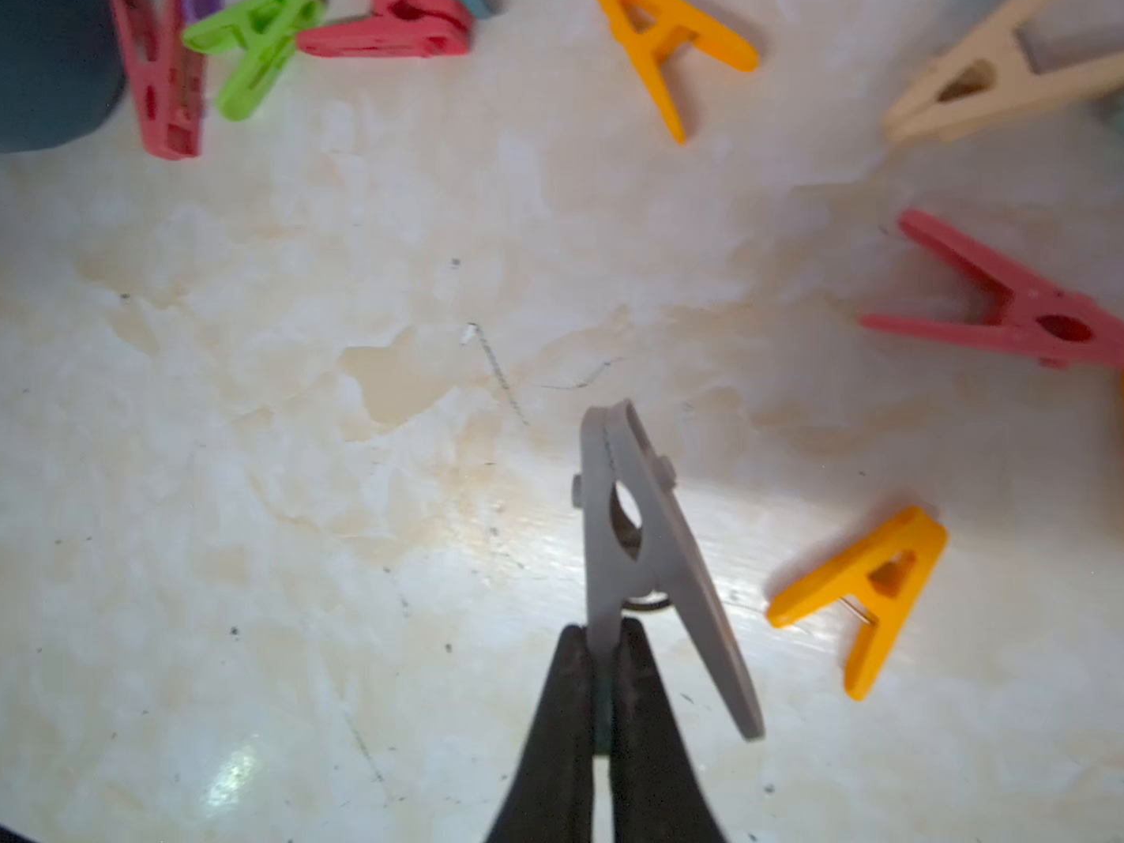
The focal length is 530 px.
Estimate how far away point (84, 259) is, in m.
0.208
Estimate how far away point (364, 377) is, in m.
0.182
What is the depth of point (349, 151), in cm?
17.8
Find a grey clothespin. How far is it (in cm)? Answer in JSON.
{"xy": [641, 558], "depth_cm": 8.7}
